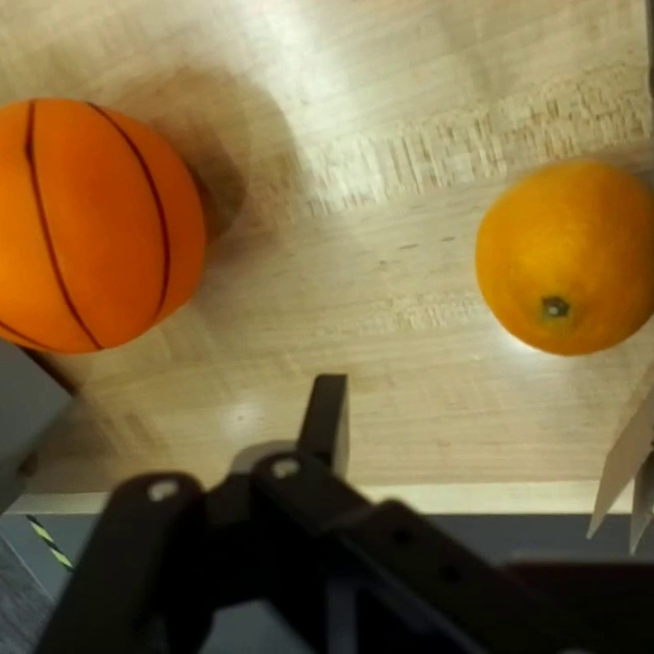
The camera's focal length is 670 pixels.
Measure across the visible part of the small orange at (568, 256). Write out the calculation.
Physical span ≈ 5.3 cm
Opposite edges: (556, 165), (582, 354)
Span in the image = √((582 − 556)² + (354 − 165)²) = 191 px
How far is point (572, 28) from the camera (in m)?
0.192
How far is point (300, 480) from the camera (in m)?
0.109
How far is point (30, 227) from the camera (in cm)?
19.7
